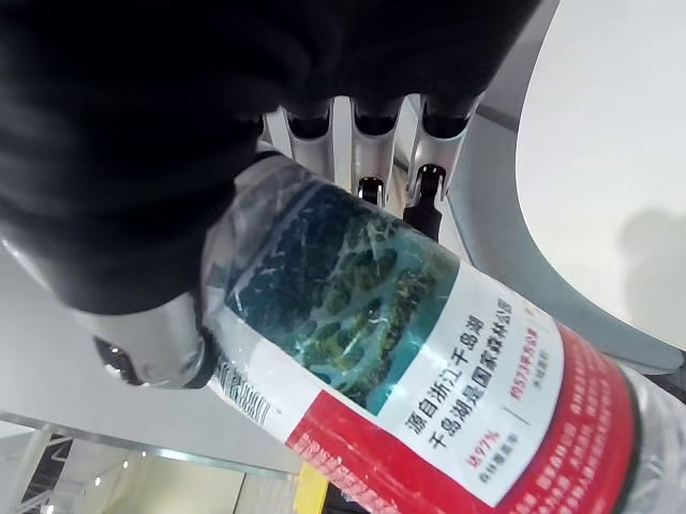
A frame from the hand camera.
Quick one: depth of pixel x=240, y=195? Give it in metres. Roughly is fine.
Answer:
0.08
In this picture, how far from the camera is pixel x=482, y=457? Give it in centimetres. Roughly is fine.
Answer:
7
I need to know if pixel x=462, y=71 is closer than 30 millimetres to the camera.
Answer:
no
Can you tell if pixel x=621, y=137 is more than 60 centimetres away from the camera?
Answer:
no
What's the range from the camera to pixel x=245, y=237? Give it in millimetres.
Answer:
81
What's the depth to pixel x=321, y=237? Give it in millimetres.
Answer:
85
